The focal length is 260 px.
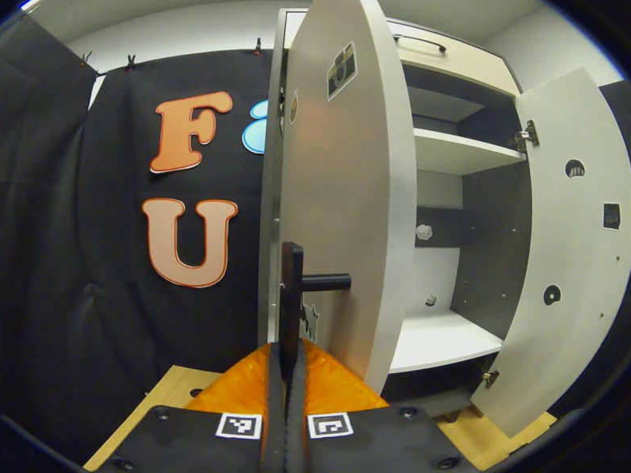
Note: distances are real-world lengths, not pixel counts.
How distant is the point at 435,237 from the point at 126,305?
48.2cm

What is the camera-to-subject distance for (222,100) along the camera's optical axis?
0.327 meters

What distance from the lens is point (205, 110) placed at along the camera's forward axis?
32.5cm

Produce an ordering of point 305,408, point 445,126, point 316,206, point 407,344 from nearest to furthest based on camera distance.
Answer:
point 305,408 → point 316,206 → point 407,344 → point 445,126

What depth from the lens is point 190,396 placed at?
271mm

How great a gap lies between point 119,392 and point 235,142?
0.572 meters

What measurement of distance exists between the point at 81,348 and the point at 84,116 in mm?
463

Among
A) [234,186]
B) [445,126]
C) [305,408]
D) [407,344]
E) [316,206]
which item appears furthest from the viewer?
[234,186]

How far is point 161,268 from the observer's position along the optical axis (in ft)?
1.105

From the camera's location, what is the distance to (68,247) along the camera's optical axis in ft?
0.869

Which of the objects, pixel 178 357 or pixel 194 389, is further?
pixel 178 357

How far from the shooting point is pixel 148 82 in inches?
11.55

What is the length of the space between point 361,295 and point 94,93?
554 mm

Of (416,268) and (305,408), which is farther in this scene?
(416,268)

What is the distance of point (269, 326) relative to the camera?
0.549 ft

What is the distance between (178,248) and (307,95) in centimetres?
30.8

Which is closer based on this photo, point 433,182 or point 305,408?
point 305,408

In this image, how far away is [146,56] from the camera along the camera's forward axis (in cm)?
28.3

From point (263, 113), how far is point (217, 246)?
0.243 m

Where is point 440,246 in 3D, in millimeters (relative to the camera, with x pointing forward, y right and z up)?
(307, 163, -16)

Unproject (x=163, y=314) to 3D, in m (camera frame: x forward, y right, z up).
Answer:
(0.346, -0.242, -0.150)

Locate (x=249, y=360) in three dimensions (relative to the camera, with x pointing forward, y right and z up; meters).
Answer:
(0.105, -0.029, -0.067)

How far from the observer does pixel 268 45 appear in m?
0.331
